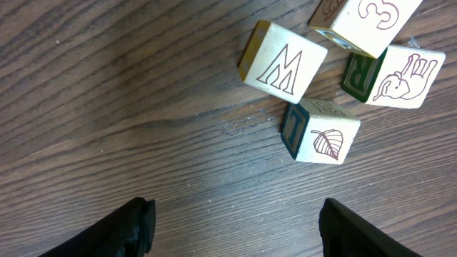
Q: Reading the picture as a north-up map, is the yellow-faced cube located at (360,23) further north than the elephant cube located at (388,81)?
A: yes
Q: Would a gripper entering from the right border of the photo reach the elephant cube located at (388,81) sooner than one entering from the left border?
A: yes
